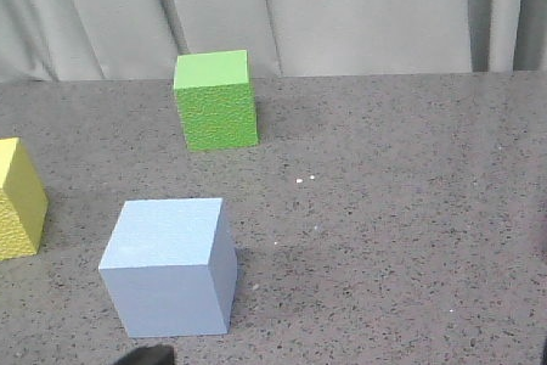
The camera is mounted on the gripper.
> Ignore everything else; how wide is the green textured cube near column 213, row 90?
Options: 11.8 centimeters | 22.7 centimeters | 3.2 centimeters | 6.1 centimeters
6.1 centimeters
> In terms of distance to the camera, which is greater: the yellow cube near column 5, row 200 or the green textured cube near column 213, row 90?
Options: the yellow cube | the green textured cube
the green textured cube
> How far off is the blue block near column 167, row 269 from whoever took this picture?
Options: 10.6 centimeters | 33.1 centimeters | 18.7 centimeters
33.1 centimeters
